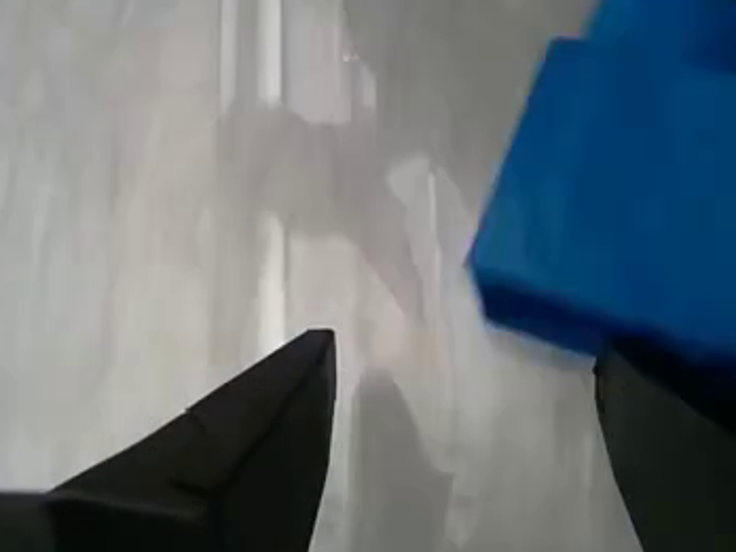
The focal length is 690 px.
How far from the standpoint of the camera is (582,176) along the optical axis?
0.08m

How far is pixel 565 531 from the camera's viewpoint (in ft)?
0.35

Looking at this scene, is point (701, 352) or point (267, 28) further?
point (267, 28)

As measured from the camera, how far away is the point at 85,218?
14.4 cm

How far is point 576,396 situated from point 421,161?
0.167 feet

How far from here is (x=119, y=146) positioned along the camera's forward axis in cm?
14.6

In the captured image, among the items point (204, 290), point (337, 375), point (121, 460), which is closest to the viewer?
point (121, 460)

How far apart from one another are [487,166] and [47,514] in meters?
0.10

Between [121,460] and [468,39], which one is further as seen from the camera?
[468,39]

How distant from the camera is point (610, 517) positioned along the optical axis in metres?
0.11

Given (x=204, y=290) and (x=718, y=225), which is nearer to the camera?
(x=718, y=225)

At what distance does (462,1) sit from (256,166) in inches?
2.11

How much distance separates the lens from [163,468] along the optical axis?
2.57 inches

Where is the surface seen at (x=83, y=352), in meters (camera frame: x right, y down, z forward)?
(-0.056, 0.015, 0.136)

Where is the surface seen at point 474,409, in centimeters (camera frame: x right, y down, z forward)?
(1.8, 2.2, 11.6)

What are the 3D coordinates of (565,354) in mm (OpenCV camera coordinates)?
(33, 13, 115)

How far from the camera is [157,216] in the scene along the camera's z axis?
14.0 cm

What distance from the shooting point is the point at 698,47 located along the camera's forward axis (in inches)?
3.48

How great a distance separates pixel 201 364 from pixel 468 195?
0.192 feet

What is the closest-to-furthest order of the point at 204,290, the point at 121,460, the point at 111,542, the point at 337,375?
the point at 111,542 → the point at 121,460 → the point at 337,375 → the point at 204,290

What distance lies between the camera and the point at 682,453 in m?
0.08

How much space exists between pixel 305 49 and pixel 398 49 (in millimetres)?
20

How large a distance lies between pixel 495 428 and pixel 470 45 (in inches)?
2.89
